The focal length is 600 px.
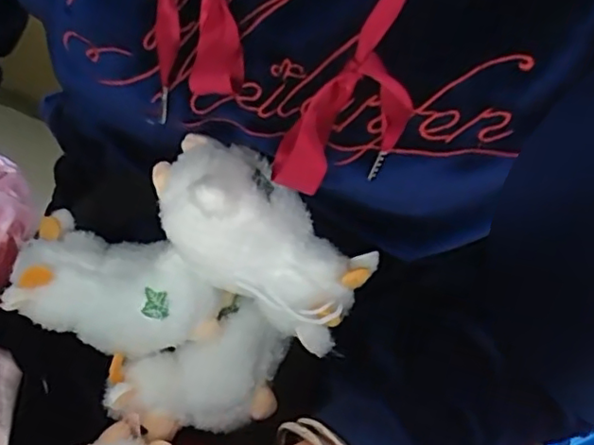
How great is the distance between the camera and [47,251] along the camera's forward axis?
0.33m

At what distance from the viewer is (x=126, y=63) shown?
285 millimetres

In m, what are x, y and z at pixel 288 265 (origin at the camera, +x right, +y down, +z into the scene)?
(-0.005, 0.022, 0.314)

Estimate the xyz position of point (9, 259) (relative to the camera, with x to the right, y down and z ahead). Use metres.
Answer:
(-0.264, 0.034, 0.541)

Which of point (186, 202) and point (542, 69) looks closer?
point (542, 69)

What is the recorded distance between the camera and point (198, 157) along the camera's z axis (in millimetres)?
291

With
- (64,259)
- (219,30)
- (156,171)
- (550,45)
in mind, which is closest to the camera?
(550,45)

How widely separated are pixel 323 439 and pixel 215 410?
9.3 centimetres

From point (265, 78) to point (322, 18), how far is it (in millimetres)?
37

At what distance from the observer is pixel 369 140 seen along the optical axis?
0.867 feet

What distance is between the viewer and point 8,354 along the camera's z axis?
0.29m

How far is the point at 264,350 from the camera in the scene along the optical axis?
0.35 metres

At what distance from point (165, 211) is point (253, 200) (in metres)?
0.04

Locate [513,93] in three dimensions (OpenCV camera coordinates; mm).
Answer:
(82, -49, 238)

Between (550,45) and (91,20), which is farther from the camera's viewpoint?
(91,20)

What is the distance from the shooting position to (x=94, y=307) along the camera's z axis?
1.079 feet

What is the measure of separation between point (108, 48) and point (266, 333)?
0.590 feet

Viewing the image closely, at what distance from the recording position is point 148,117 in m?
0.31

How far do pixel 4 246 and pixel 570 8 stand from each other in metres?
0.51

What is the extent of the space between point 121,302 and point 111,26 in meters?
0.14

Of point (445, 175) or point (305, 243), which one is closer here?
point (445, 175)

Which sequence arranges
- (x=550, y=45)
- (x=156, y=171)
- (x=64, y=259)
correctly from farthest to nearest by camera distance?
1. (x=64, y=259)
2. (x=156, y=171)
3. (x=550, y=45)

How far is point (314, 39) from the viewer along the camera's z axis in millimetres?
249
